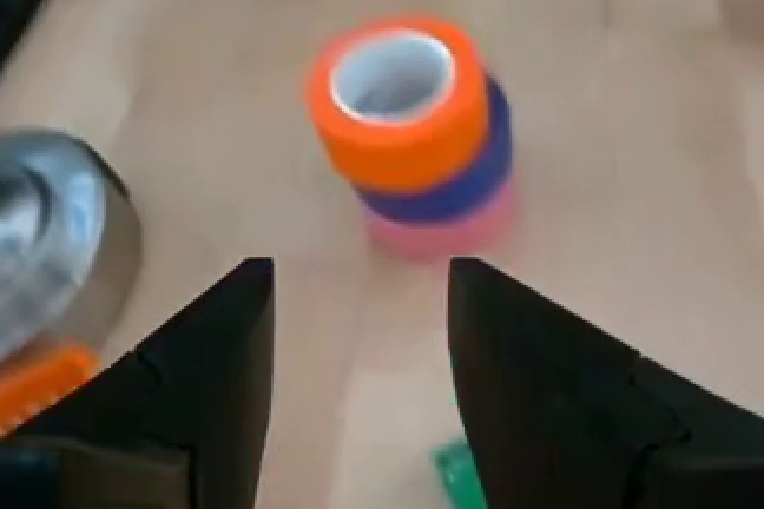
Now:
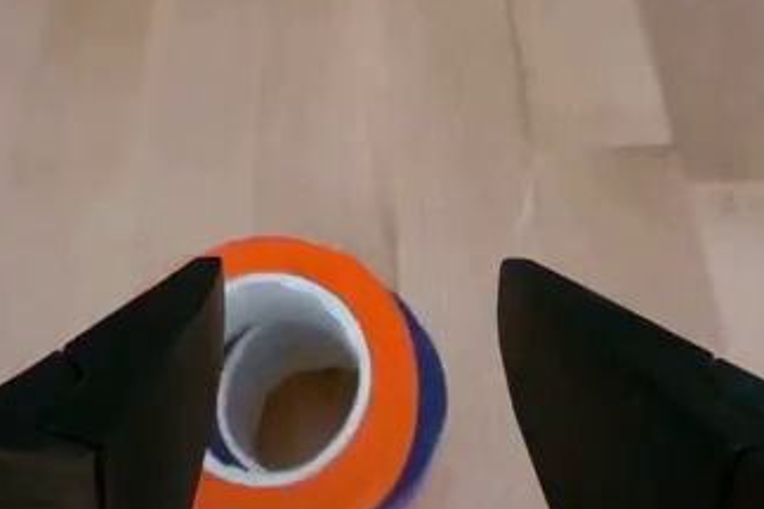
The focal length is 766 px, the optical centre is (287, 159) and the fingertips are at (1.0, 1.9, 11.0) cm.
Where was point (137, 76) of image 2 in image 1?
[321, 3]
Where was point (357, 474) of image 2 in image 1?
[442, 135]
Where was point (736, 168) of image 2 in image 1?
out of view
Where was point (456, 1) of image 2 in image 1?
out of view
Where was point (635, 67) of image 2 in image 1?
out of view
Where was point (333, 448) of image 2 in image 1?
[429, 116]
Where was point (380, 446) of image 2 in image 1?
[458, 121]
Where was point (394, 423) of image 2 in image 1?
[467, 103]
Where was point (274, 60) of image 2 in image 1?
out of view
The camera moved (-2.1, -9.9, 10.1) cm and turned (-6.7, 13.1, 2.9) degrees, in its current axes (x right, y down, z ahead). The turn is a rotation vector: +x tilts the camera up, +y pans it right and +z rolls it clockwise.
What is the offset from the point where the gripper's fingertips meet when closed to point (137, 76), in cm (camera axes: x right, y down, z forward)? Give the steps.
In image 1: (321, 3)
Lens distortion: small
Without the rotation = (321, 3) rotated by (6.7, -13.1, -2.9) degrees = (132, -94)
Disparity in y = -94 - 76 = -170 px
Pixels from centre = -94 - 159 = -253 px
Depth = (focal length × move down - pixels from centre × move ahead) / disparity = (766 × (-9.9) - (-253) × 10.1) / (-170) = (-7583.4 - (-2555.3)) / (-170) = -5028.1 / (-170) = 29.6 cm
Right of the camera = (x - centre x) × depth / focal length = (137 - 287) × 29.6 / 766 = -5.8 cm
Down from the camera = (y - centre y) × depth / focal length = (76 - 159) × 29.6 / 766 = -3.2 cm
Offset = (right, down, depth) - fingertips = (-5.8, -3.2, 29.6) - (1.0, 1.9, 11.0) = (-6.8, -5.1, 18.6) cm
If I closed now, would that point be between the fingertips? no
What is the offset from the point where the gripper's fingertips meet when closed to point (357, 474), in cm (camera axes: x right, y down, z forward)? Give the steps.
In image 1: (442, 135)
Lens distortion: small
Without the rotation = (442, 135) rotated by (6.7, -13.1, -2.9) degrees = (262, 42)
Disparity in y = 42 - 474 = -432 px
Pixels from centre = 42 - 159 = -117 px
Depth = (focal length × move down - pixels from centre × move ahead) / disparity = (766 × (-9.9) - (-117) × 10.1) / (-432) = (-7583.4 - (-1181.7)) / (-432) = -6401.7 / (-432) = 14.8 cm
Right of the camera = (x - centre x) × depth / focal length = (357 - 287) × 14.8 / 766 = 1.4 cm
Down from the camera = (y - centre y) × depth / focal length = (474 - 159) × 14.8 / 766 = 6.1 cm
Offset = (right, down, depth) - fingertips = (1.4, 6.1, 14.8) - (1.0, 1.9, 11.0) = (0.4, 4.2, 3.8) cm
If I closed now, would that point be between the fingertips? no
